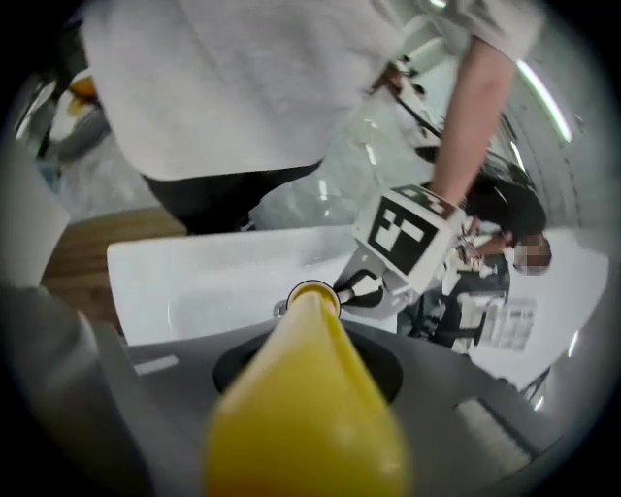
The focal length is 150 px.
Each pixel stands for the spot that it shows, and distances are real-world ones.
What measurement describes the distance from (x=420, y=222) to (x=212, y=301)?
0.939ft

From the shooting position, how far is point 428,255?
0.285 feet

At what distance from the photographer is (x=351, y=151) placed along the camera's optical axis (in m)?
1.488

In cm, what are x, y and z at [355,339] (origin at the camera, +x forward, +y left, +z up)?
(6.8, -2.3, -5.1)

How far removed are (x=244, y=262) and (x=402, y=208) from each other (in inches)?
8.78

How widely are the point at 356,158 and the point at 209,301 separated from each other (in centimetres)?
184.1

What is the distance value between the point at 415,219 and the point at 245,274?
24.0 centimetres

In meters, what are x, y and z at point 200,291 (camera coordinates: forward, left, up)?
(0.190, 0.176, -0.075)

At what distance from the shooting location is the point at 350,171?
147.6 cm

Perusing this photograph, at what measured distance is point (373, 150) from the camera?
1.671 metres

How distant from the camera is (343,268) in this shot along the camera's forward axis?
335 millimetres

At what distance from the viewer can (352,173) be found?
1.488 meters

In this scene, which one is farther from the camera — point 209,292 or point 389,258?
point 209,292

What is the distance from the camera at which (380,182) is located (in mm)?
1731

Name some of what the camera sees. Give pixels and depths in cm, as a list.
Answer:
- cup (314, 286): 19.8 cm

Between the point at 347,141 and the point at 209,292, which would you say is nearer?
the point at 209,292

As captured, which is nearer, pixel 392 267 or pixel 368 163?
pixel 392 267

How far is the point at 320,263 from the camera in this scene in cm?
30.1
